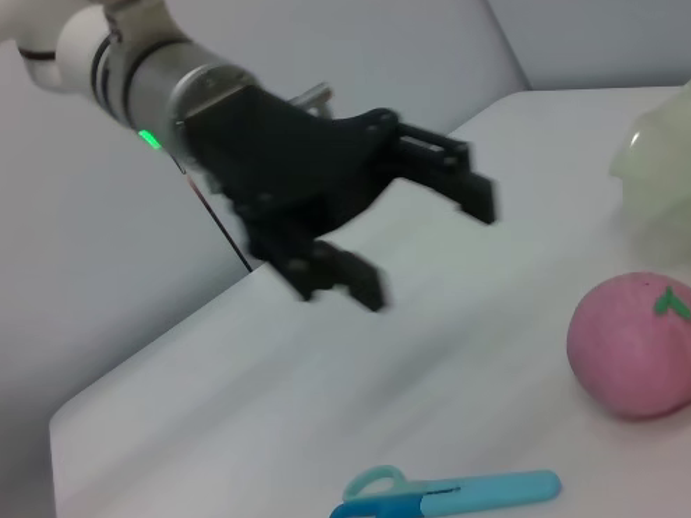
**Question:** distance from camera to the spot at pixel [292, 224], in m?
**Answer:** It's 0.393 m away.

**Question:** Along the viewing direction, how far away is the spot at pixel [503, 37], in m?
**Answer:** It's about 0.951 m away.

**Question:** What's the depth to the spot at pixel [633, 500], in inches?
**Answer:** Around 13.8 in.

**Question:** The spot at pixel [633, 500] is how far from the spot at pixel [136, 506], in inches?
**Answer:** Roughly 13.7 in in a straight line.

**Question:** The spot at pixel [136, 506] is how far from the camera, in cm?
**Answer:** Estimated at 57.6 cm.

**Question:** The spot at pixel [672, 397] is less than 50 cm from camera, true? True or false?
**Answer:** true

